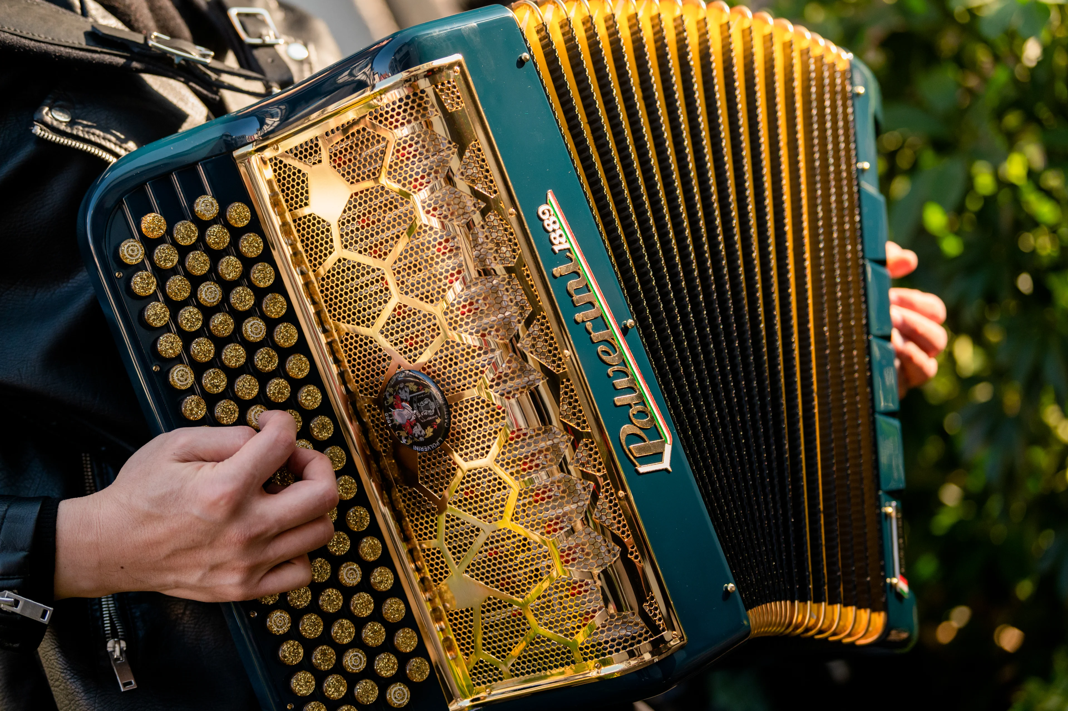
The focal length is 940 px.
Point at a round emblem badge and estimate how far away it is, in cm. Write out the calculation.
Position in the image: (415, 411)
Edge pixels: (398, 370), (434, 448)
Size in pixels = √((434 - 398)² + (448 - 370)²) = 86 px
Physical size ≈ 4.8 cm
Depth = focal length · physical size / size in pixels = 940 · 4.8 / 86 = 52.5 cm
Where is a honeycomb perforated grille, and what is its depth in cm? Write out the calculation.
Position in the image: (492, 370)
Edge pixels: (364, 113), (569, 674)
Size in pixels = √((569 - 364)² + (674 - 113)²) = 597 px
Physical size ≈ 32.8 cm
Depth = focal length · physical size / size in pixels = 940 · 32.8 / 597 = 51.6 cm
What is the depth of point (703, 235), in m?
0.589
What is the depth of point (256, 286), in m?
0.528
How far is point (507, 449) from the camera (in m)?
0.514
